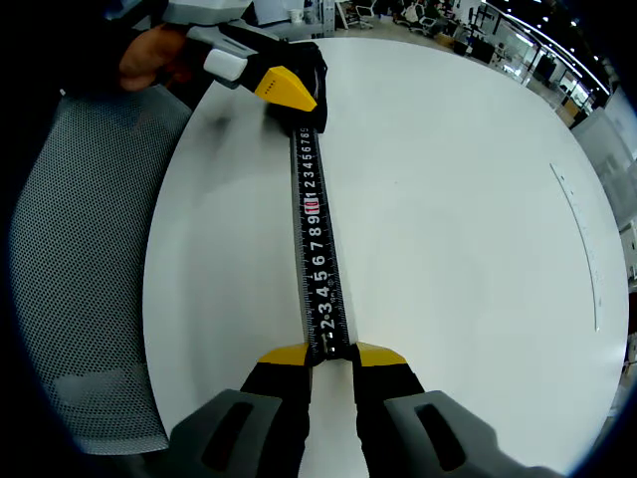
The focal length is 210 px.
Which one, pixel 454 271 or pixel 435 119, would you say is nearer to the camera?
pixel 454 271

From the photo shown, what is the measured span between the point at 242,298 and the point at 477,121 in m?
0.355

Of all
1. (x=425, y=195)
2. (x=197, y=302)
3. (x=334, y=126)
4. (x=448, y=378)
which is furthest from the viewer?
(x=334, y=126)

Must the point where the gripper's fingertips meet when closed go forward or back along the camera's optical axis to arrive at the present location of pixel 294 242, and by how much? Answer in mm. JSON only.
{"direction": "forward", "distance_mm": 23}

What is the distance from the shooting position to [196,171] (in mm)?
182

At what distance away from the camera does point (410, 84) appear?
0.232m

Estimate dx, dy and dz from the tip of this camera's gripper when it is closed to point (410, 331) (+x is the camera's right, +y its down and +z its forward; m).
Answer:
(0.053, -0.004, 0.001)

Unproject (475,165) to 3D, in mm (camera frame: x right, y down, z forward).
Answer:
(161, -86, 174)

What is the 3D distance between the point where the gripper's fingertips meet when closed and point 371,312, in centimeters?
3.2

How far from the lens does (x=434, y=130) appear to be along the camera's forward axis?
191 millimetres

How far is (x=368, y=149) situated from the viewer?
0.179 meters

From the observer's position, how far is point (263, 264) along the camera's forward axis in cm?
14.6

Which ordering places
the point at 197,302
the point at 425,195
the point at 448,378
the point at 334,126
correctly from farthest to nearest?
the point at 334,126 > the point at 425,195 > the point at 197,302 > the point at 448,378

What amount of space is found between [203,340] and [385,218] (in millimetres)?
167

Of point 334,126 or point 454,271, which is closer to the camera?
point 454,271

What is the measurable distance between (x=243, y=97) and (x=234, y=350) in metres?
0.308

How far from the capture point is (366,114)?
7.87 inches

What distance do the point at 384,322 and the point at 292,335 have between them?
6.2 cm

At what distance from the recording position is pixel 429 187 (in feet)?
0.537

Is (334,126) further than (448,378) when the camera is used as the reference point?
Yes

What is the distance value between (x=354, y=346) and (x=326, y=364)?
3.3cm

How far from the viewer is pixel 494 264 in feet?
0.455

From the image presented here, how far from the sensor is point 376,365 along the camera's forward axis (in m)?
0.081

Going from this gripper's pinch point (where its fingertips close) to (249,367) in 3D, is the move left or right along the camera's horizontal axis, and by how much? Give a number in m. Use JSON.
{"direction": "left", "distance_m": 0.057}

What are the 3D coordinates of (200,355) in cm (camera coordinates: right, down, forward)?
(-9.5, 8.3, 12.3)

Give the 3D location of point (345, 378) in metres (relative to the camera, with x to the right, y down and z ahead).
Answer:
(0.013, 0.087, 0.118)

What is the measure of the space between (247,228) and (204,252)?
0.042 metres
